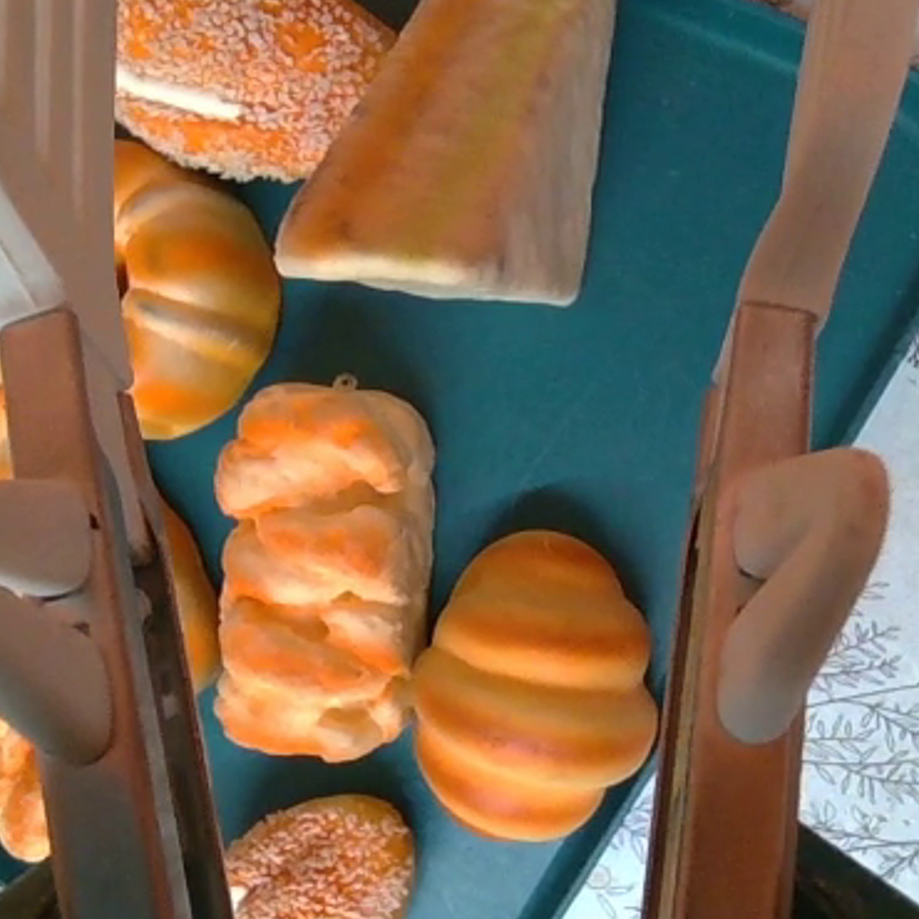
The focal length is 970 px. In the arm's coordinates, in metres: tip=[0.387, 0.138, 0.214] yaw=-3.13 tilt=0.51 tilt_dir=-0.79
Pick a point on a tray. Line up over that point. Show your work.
Tray: pixel (711, 259)
Spot straight below the gripper: (681, 574)
Error right in the picture ≈ 0.008 m
Error up in the picture ≈ 0.088 m
Picture right, in the arm's axes = (cos(yaw), sin(yaw)) = (cos(-3.13), sin(-3.13)) = (-1.000, -0.012)
Picture up, in the arm's axes = (-sin(yaw), cos(yaw)) = (0.012, -1.000)
Move = error right · picture right + error up · picture up = 0.008 · (-1.000, -0.012) + 0.088 · (0.012, -1.000) = (-0.007, -0.088) m
Goal = tip + move = (0.387, 0.138) + (-0.007, -0.088) = (0.380, 0.050) m
Length of the move = √((-0.007)² + (-0.088)²) = 0.088 m
Already lined up (within 0.02 m)? 0.088 ≥ 0.02, so no
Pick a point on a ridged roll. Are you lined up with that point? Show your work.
Ridged roll: pixel (537, 681)
Spot straight below the gripper: (681, 574)
Error right in the picture ≈ -0.031 m
Error up in the picture ≈ -0.023 m
Picture right, in the arm's axes = (cos(yaw), sin(yaw)) = (cos(-3.13), sin(-3.13)) = (-1.000, -0.012)
Picture up, in the arm's axes = (-sin(yaw), cos(yaw)) = (0.012, -1.000)
Move = error right · picture right + error up · picture up = -0.031 · (-1.000, -0.012) + (-0.023) · (0.012, -1.000) = (0.031, 0.023) m
Goal = tip + move = (0.387, 0.138) + (0.031, 0.023) = (0.418, 0.161) m
Length of the move = √(0.031² + 0.023²) = 0.039 m
Lined up (within 0.02 m)? 0.039 ≥ 0.02, so no
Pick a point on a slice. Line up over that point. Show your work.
Slice: pixel (475, 135)
Spot straight below the gripper: (681, 574)
Error right in the picture ≈ -0.034 m
Error up in the picture ≈ 0.105 m
Picture right, in the arm's axes = (cos(yaw), sin(yaw)) = (cos(-3.13), sin(-3.13)) = (-1.000, -0.012)
Picture up, in the arm's axes = (-sin(yaw), cos(yaw)) = (0.012, -1.000)
Move = error right · picture right + error up · picture up = -0.034 · (-1.000, -0.012) + 0.105 · (0.012, -1.000) = (0.035, -0.105) m
Goal = tip + move = (0.387, 0.138) + (0.035, -0.105) = (0.422, 0.033) m
Length of the move = √(0.035² + (-0.105)²) = 0.111 m
Already lined up (within 0.02 m)? 0.111 ≥ 0.02, so no
